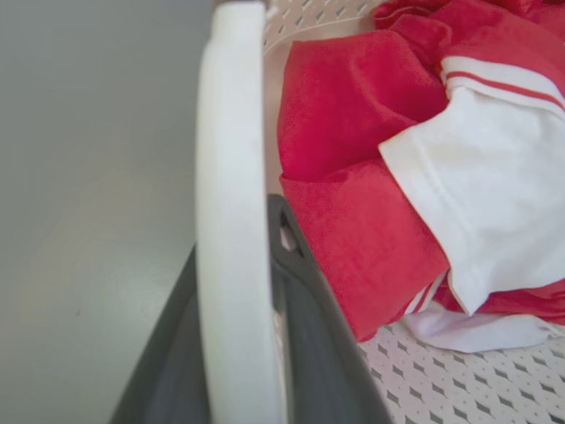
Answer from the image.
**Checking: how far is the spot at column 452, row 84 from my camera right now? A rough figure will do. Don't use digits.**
one hundred forty-seven millimetres

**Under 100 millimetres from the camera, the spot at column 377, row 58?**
no

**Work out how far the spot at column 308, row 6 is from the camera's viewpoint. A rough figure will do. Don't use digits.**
one hundred fifty-eight millimetres

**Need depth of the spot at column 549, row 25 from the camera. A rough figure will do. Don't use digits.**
one hundred seventy-four millimetres

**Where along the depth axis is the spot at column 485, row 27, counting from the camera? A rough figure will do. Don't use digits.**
one hundred fifty-seven millimetres

